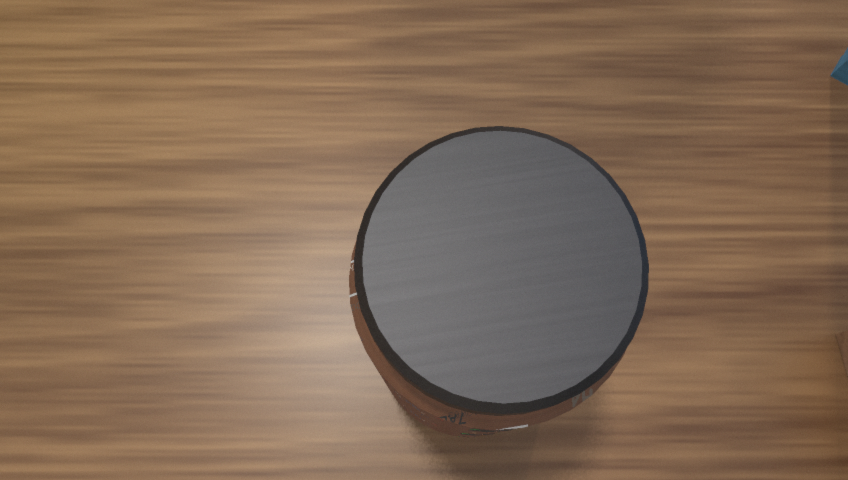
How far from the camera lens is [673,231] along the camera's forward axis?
32.0 cm

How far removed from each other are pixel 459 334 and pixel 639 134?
197mm

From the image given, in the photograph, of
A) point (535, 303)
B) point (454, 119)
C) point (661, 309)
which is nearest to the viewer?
point (535, 303)

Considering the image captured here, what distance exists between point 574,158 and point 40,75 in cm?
26.2

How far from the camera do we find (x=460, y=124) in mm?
332

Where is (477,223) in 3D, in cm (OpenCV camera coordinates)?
(1.2, -0.4, 17.0)

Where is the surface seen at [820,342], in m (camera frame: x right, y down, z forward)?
(0.155, 0.040, 0.308)

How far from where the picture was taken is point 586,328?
164mm

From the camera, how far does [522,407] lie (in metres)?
0.161

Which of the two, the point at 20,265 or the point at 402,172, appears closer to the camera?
the point at 402,172

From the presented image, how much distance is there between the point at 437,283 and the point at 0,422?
22.1 cm

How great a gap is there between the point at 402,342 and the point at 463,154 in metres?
0.043

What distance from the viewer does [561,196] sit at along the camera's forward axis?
171 mm

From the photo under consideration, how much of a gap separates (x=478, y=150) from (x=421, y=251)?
26 mm

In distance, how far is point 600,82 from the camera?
33.6 centimetres

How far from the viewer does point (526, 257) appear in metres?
0.168

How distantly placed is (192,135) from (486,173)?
195mm

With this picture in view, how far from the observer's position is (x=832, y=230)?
319 millimetres

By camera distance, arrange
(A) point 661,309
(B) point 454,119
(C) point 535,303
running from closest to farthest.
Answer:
(C) point 535,303 < (A) point 661,309 < (B) point 454,119

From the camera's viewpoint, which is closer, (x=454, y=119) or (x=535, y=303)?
(x=535, y=303)

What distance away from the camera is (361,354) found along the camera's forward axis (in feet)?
1.008

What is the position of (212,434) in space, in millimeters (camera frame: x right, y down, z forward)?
(-80, 74, 299)
